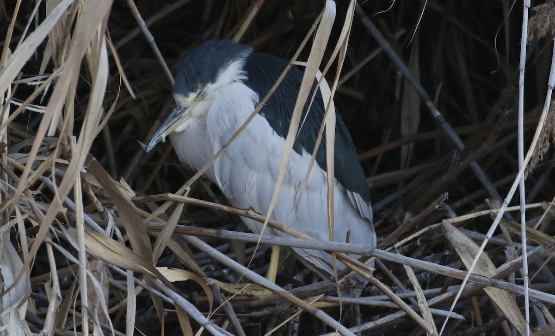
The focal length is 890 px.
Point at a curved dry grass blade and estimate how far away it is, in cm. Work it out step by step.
Pixel: (185, 277)
Opposite edges: (156, 267), (213, 296)
Size in the image = √((213 − 156)² + (296 − 267)²) = 64 px
True size ≈ 7.1 cm
Depth = focal length × true size ÷ size in the image = 890 × 7.1 ÷ 64 = 98.7 cm
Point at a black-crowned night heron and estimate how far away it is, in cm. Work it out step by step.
Pixel: (262, 144)
Opposite edges: (183, 59), (366, 244)
Size in the image = √((366 − 183)² + (244 − 59)²) = 260 px
True size ≈ 37.1 cm
Depth = focal length × true size ÷ size in the image = 890 × 37.1 ÷ 260 = 127.0 cm
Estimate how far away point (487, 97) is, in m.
1.66
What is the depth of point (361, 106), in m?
1.67
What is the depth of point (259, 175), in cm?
125.5
